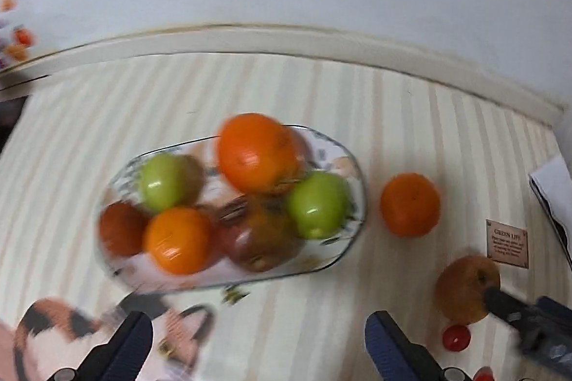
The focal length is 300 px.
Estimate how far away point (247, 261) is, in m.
0.233
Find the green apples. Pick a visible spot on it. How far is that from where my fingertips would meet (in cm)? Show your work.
Where the fingertips would meet: at (256, 308), depth ~ 13.1 cm
Green apples: at (316, 205), depth ~ 23.5 cm
Ahead = object depth - fingertip depth = 23.5 - 13.1 = 10.4 cm
Right of the fingertips ~ 4.8 cm
Down from the fingertips ~ -5.5 cm
Distance = sqrt(ahead**2 + right**2 + down**2) = sqrt(10.4**2 + 4.8**2 + (-5.5)**2) = 12.7 cm
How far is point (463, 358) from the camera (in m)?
0.229
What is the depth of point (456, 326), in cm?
22.7
